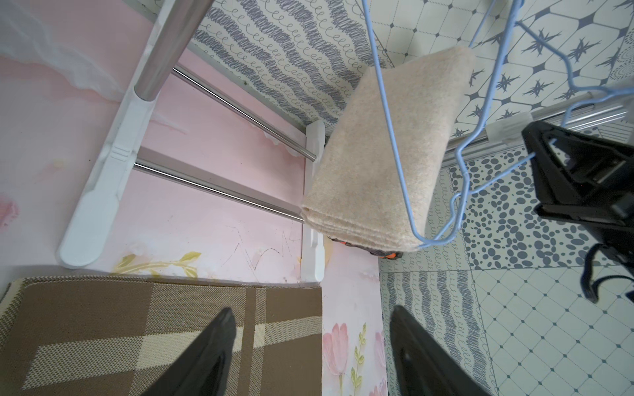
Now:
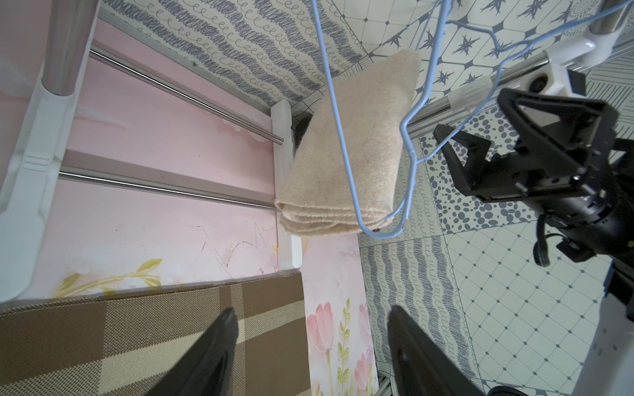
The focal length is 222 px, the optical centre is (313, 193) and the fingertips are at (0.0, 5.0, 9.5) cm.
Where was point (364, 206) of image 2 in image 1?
[396, 232]
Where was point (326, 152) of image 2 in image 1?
[356, 158]
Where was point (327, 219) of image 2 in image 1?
[353, 233]
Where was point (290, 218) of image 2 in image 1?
[315, 224]
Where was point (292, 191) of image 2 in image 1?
[318, 197]
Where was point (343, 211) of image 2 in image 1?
[372, 231]
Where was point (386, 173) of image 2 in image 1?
[421, 197]
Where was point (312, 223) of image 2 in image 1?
[338, 233]
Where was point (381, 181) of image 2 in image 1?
[416, 206]
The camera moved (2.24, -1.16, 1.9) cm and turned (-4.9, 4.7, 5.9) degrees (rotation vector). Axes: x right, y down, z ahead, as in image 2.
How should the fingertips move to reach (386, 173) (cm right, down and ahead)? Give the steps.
In image 1: (421, 197)
Lens distortion: small
Corrected for the turn = (421, 197) rotated by (4.9, -4.7, -5.9) degrees = (399, 168)
Disparity in x = 399 − 386 = 13 px
Pixels from centre = 399 − 313 = 86 px
Depth = (focal length × move right − pixels from centre × move ahead) ÷ disparity = (222 × 2.24 − 86 × 1.9) ÷ 13 = (497.28 − 163.4) ÷ 13 = 333.88 ÷ 13 = 25.7 cm
Right of the camera = (x − centre x) × depth ÷ focal length = (386 − 313) × 25.7 ÷ 222 = 8.5 cm
Down from the camera = (y − centre y) × depth ÷ focal length = (173 − 193) × 25.7 ÷ 222 = -2.3 cm
From the fingertips = (right, down, depth) − fingertips = (8.5, -2.3, 25.7) − (0.0, 5.0, 9.5) = (8.5, -7.3, 16.2) cm
Between the fingers? no
